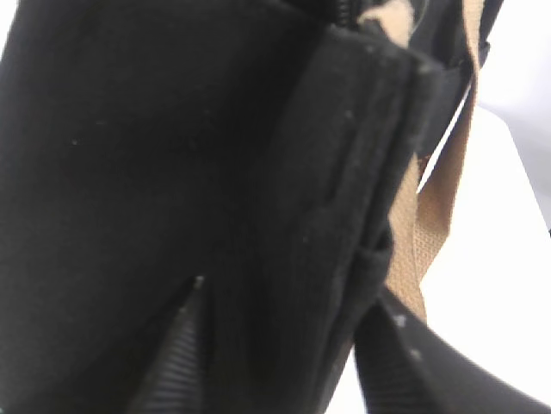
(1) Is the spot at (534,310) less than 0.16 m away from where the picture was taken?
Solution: No
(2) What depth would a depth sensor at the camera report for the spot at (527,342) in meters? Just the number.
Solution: 0.228
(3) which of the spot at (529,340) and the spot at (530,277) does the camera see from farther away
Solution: spot at (530,277)
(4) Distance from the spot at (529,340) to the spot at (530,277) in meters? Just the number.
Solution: 0.051
